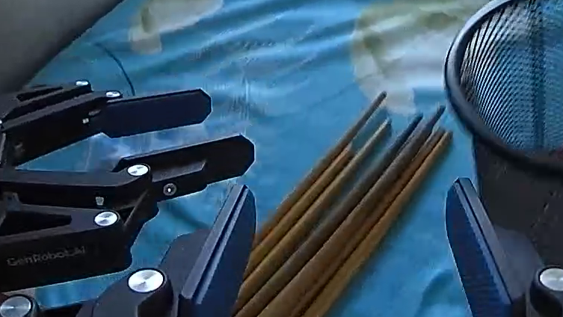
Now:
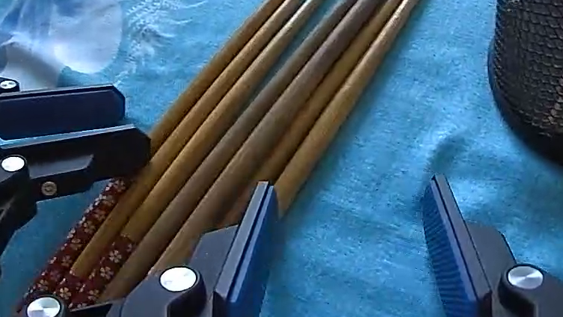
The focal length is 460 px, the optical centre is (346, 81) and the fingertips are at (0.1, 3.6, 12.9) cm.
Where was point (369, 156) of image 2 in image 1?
[387, 280]
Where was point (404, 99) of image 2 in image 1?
[416, 241]
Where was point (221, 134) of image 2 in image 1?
[284, 260]
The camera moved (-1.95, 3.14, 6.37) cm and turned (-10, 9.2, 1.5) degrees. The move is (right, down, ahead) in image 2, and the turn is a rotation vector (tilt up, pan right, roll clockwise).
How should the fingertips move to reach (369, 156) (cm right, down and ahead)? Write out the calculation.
Match in image 1: (387, 280)
Lens distortion: noticeable, but triangulation still works here
Corrected for the turn = (387, 280) rotated by (10, -9.2, -1.5) degrees = (316, 190)
Parallax in x = 316 − 369 = -53 px
Pixels from centre = 316 − 346 = -30 px
Depth = (focal length × move right − pixels from centre × move ahead) / parallax = (460 × (-1.95) − (-30) × 6.37) / (-53) = (-897 − (-191.1)) / (-53) = -705.9 / (-53) = 13.3 cm
Right of the camera = (x − centre x) × depth / focal length = (369 − 346) × 13.3 / 460 = 0.7 cm
Down from the camera = (y − centre y) × depth / focal length = (156 − 81) × 13.3 / 460 = 2.2 cm
Offset = (right, down, depth) − fingertips = (0.7, 2.2, 13.3) − (0.1, 3.6, 12.9) = (0.6, -1.4, 0.4) cm
Between the fingers? maybe
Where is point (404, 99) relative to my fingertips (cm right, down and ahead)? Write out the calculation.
Match in image 1: (416, 241)
Lens distortion: small
Corrected for the turn = (416, 241) rotated by (10, -9.2, -1.5) degrees = (343, 153)
Parallax in x = 343 − 404 = -61 px
Pixels from centre = 343 − 346 = -3 px
Depth = (focal length × move right − pixels from centre × move ahead) / parallax = (460 × (-1.95) − (-3) × 6.37) / (-61) = (-897 − (-19.11)) / (-61) = -877.89 / (-61) = 14.4 cm
Right of the camera = (x − centre x) × depth / focal length = (404 − 346) × 14.4 / 460 = 1.8 cm
Down from the camera = (y − centre y) × depth / focal length = (99 − 81) × 14.4 / 460 = 0.6 cm
Offset = (right, down, depth) − fingertips = (1.8, 0.6, 14.4) − (0.1, 3.6, 12.9) = (1.7, -3.0, 1.5) cm
Between the fingers? no
